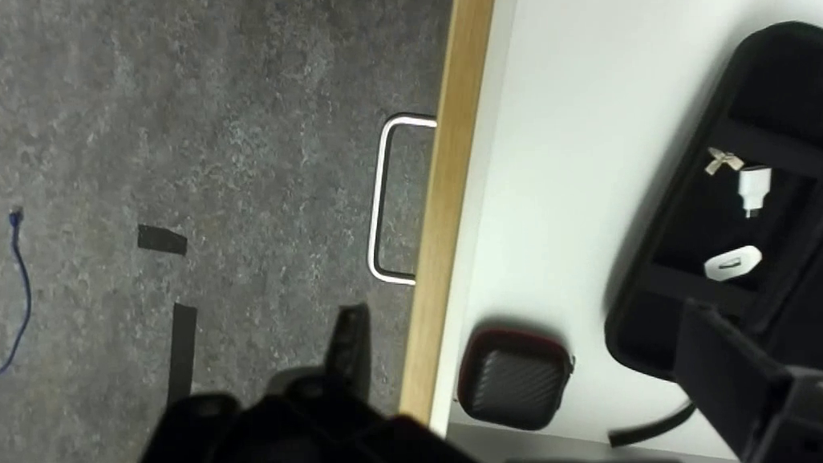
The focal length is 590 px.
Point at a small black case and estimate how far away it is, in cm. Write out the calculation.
Pixel: (515, 378)
Opposite edges: (503, 425), (525, 331)
Size in pixels = √((525 - 503)² + (425 - 331)²) = 97 px
Physical size ≈ 7.3 cm
Depth = focal length × physical size / size in pixels = 590 × 7.3 / 97 = 44.4 cm
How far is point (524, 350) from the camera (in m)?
0.42
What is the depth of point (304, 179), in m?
1.13
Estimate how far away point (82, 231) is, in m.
1.18
